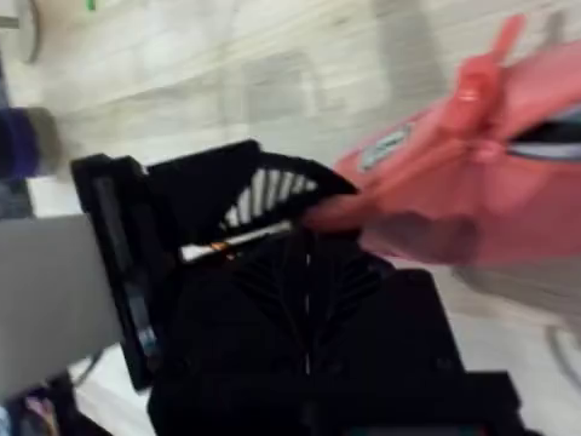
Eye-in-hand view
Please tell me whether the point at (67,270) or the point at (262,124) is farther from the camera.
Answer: The point at (262,124) is the more distant one.
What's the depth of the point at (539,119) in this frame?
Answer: Roughly 15.1 cm from the viewpoint.
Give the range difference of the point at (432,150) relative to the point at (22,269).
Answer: Around 3.3 cm deeper.
